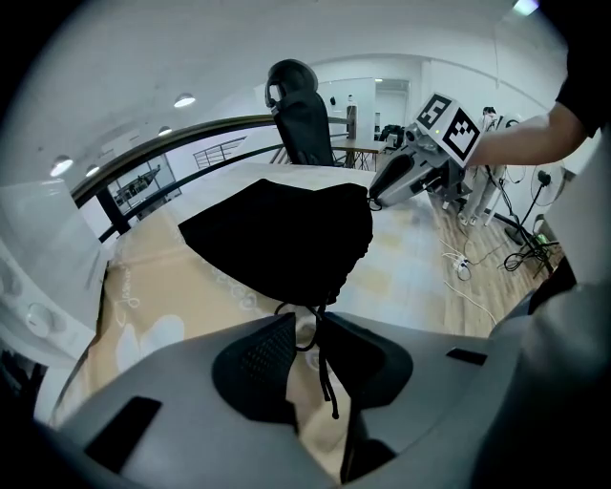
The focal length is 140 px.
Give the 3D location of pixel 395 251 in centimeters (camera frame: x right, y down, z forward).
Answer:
(10.7, 1.0, 15.8)

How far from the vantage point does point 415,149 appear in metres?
0.170

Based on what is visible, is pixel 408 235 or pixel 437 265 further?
pixel 408 235

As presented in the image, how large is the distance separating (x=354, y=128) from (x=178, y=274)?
2906 mm

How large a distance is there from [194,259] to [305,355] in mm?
195

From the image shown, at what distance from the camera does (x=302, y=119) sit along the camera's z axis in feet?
1.336

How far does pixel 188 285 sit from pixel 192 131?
753mm

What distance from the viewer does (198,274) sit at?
158 mm

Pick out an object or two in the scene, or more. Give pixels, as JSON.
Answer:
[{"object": "black drawstring", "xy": [323, 367]}, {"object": "bag", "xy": [277, 238]}]

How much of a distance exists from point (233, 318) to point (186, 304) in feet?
0.219

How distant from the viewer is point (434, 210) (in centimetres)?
21.5

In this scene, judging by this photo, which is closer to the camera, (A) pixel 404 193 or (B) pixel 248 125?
(A) pixel 404 193

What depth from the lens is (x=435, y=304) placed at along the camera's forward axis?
0.104m

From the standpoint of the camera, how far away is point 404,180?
0.600ft

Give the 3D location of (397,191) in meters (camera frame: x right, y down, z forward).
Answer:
(0.138, -0.079, 0.192)

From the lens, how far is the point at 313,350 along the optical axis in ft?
0.313

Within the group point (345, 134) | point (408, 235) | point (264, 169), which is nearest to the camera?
point (408, 235)

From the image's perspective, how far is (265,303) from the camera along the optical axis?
0.129m
